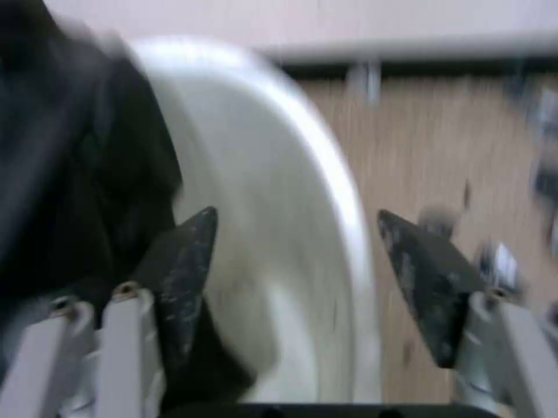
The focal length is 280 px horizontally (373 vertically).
Compute the norm of the vector from the spot at (411, 132) to the spot at (371, 71). Give it in m.
=> 0.108 meters
What's the depth to the spot at (411, 132)? Give it in m.
=> Roughly 0.476 meters from the viewpoint.
Tell me: the spot at (441, 211) or the spot at (371, 71), which is nearer the camera?
=> The nearer one is the spot at (441, 211).
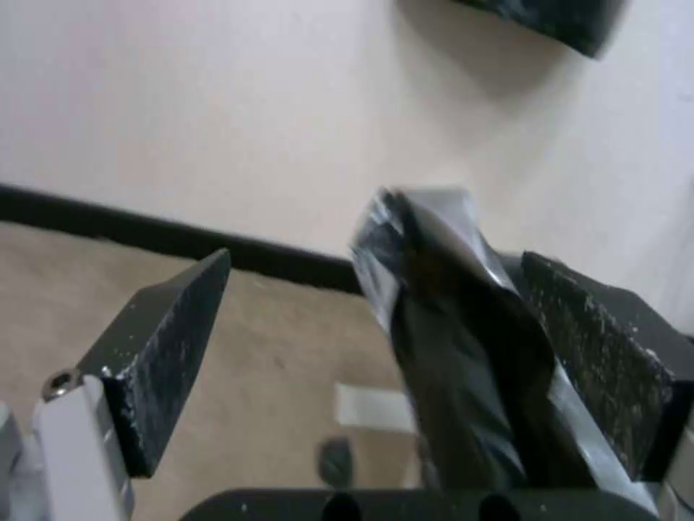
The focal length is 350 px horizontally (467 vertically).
Compute the norm of the vector from the spot at (125, 381) to the spot at (171, 69). Give it in m.
=> 0.518 meters
What's the depth to the spot at (57, 417)? Give it in m.
=> Roughly 0.064 meters from the viewpoint.
Tell me: the spot at (322, 440) or the spot at (290, 312), which is nearer the camera?
=> The nearer one is the spot at (322, 440).
